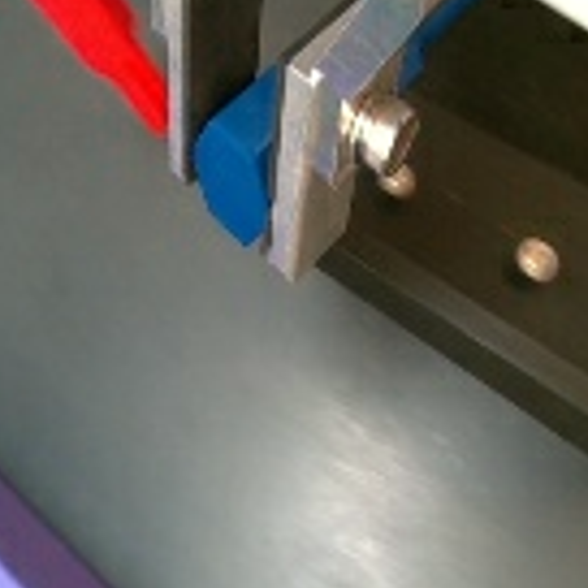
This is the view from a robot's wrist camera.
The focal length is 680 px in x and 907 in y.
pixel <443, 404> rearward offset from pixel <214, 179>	0.085 meters
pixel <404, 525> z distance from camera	0.231 meters
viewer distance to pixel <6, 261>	0.291 meters
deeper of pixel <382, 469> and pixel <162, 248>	pixel <162, 248>
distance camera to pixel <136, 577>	0.249 meters
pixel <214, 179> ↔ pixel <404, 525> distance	0.124 meters
